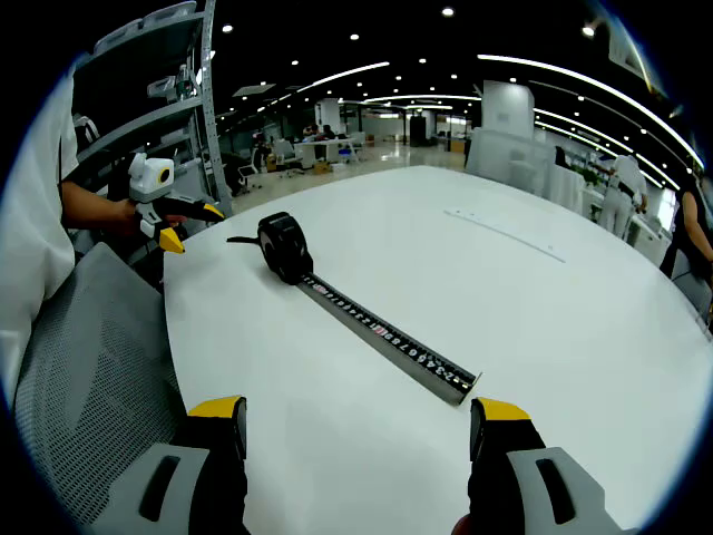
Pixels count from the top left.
Pixel [480, 201] lies at roughly 54.2 cm from the camera.
Pixel [494, 284] lies at roughly 28.0 cm from the camera.
Pixel [255, 222] lies at roughly 52.4 cm from the camera.
